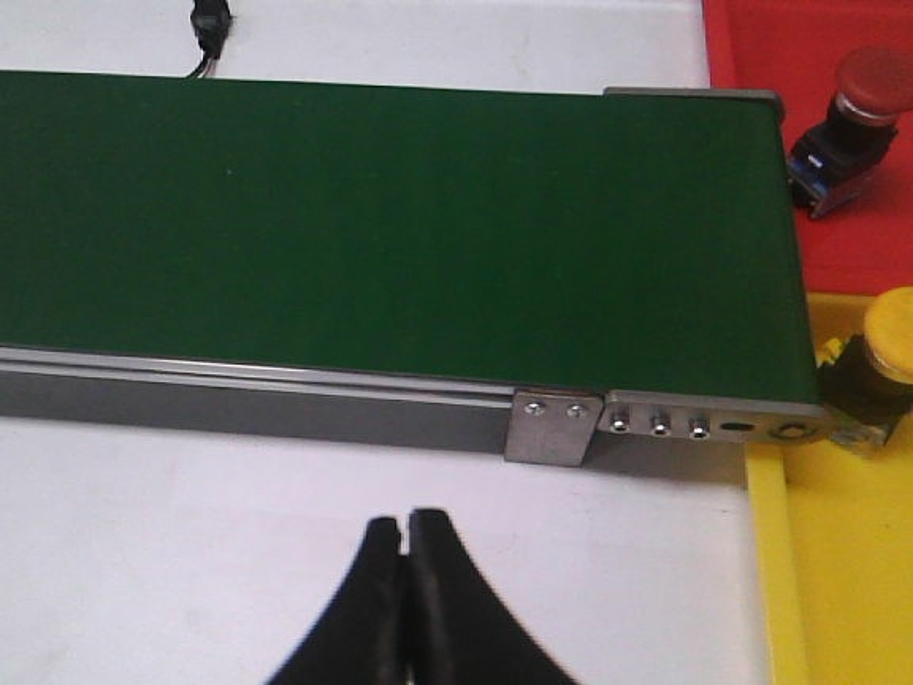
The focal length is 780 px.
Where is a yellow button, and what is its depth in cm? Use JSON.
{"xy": [890, 313], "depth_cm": 28.9}
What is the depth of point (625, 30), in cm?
47.2
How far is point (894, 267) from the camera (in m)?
0.384
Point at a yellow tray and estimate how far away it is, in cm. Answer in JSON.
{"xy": [834, 511], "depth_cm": 33.0}
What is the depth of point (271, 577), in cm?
33.1
